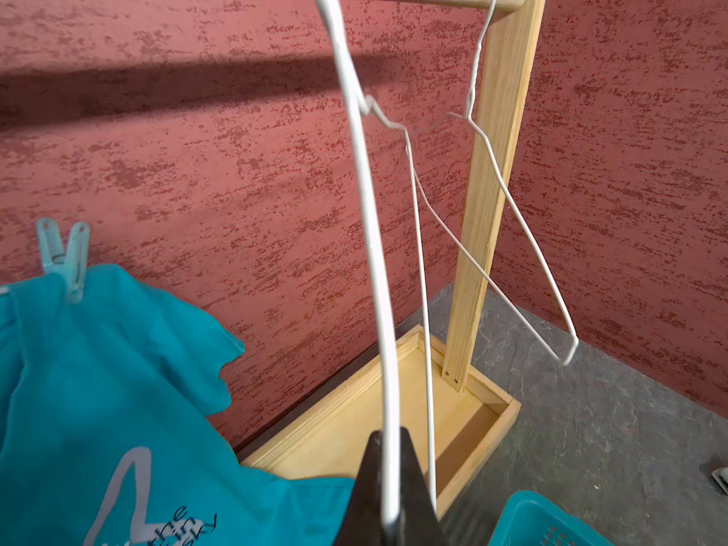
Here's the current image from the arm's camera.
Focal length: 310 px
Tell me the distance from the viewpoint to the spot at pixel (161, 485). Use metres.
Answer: 0.284 m.
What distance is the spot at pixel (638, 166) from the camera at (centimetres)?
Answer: 49.0 cm.
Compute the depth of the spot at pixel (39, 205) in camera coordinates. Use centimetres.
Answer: 26.5 cm.
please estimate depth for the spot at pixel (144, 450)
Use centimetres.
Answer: 26.6 cm.
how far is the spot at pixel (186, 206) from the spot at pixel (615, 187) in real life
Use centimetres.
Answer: 67.9 cm.
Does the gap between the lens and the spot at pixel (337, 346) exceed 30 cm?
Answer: Yes.
